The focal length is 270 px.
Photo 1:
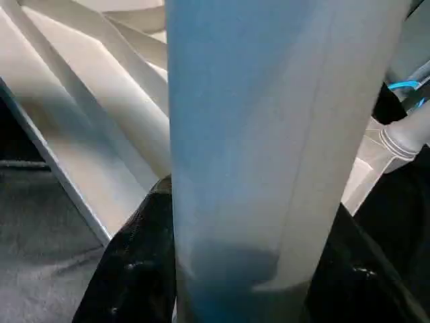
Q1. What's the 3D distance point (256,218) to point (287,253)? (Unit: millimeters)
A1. 14 millimeters

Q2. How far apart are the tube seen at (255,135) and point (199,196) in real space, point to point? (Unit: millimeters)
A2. 20 millimeters

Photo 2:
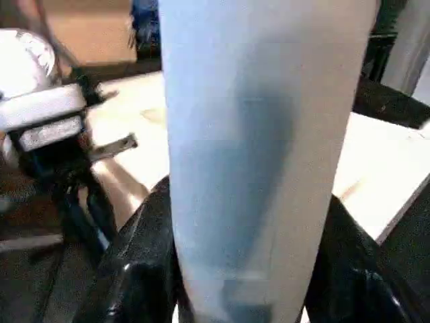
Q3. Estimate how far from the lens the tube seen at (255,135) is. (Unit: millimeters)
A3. 50 millimeters

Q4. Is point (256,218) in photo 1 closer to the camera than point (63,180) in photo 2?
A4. yes

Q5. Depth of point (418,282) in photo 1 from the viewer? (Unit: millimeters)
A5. 312 millimeters

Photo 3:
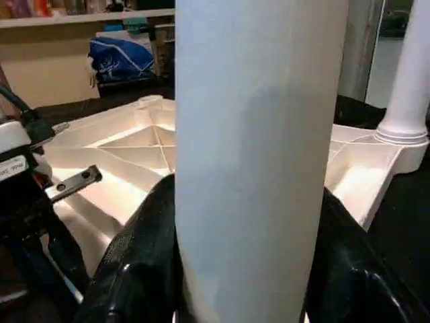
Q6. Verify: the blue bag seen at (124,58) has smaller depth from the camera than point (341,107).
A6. no

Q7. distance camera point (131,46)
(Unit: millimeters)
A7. 1081 millimeters

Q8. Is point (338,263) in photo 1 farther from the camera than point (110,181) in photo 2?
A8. no

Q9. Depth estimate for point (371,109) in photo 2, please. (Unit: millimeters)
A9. 526 millimeters

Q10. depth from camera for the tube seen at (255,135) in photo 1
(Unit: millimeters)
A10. 53 millimeters

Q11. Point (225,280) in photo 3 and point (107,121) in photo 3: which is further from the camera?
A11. point (107,121) in photo 3

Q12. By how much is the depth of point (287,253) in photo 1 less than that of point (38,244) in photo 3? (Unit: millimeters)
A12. 123 millimeters

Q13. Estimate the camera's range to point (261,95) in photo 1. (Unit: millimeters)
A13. 50 millimeters

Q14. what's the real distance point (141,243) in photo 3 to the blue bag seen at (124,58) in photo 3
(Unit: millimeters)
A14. 1164 millimeters

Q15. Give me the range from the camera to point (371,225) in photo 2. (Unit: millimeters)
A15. 232 millimeters

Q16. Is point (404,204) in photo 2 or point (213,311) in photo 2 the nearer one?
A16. point (213,311) in photo 2

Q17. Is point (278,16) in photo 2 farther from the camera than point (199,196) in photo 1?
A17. no

